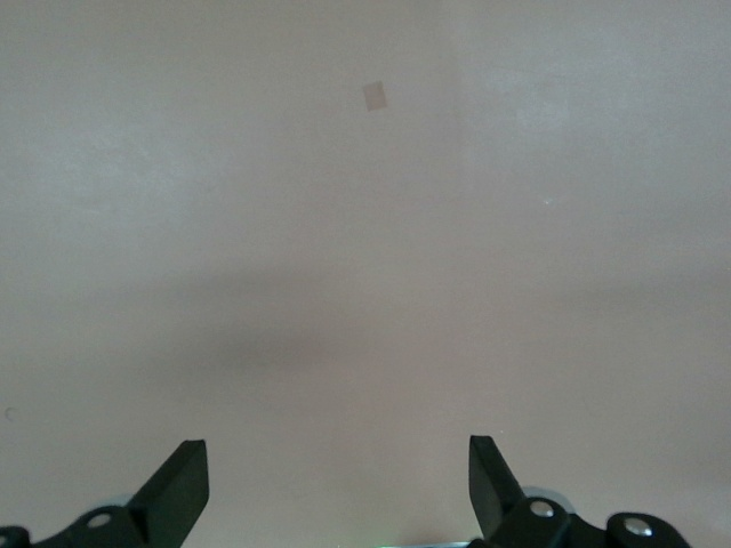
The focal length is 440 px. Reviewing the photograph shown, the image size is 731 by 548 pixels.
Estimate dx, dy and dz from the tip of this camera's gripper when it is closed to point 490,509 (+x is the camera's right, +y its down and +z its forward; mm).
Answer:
(45, 3, -40)

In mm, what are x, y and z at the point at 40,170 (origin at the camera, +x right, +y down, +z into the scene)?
(-424, -140, 566)

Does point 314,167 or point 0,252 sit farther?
point 0,252

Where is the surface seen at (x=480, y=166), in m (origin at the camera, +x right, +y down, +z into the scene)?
(0.136, -0.138, 0.539)

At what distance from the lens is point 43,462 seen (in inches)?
25.98

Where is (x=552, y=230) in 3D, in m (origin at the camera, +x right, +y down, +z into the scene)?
(0.229, -0.061, 0.551)

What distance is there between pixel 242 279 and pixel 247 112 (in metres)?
0.21

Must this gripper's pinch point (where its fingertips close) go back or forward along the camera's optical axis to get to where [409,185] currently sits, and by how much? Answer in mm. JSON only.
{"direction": "forward", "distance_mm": 383}

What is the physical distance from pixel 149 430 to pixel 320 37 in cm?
58.3

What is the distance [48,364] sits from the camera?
0.62 m

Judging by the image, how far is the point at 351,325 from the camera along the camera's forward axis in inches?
23.25

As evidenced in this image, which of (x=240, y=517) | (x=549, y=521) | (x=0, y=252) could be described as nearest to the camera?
(x=549, y=521)

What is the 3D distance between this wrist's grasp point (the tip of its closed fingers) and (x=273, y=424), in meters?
0.50

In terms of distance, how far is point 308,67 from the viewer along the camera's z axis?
524 millimetres

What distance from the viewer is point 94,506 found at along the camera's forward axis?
2.204 ft

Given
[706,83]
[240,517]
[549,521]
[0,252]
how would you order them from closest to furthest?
[549,521] → [706,83] → [0,252] → [240,517]

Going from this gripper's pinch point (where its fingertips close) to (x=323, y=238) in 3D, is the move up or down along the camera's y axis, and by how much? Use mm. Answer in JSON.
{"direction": "up", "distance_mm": 115}

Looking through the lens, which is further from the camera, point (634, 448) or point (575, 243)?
point (634, 448)

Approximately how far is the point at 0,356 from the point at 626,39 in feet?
3.00

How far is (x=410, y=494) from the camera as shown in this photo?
2.108 ft

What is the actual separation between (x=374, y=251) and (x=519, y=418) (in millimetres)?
306

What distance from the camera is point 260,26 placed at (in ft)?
1.70

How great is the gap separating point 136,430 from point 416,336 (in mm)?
431

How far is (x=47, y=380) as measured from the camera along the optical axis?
24.81 inches

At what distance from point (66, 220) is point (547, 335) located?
65.1 cm

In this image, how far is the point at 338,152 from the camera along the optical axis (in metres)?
0.54

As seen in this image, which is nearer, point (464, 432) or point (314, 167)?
point (314, 167)
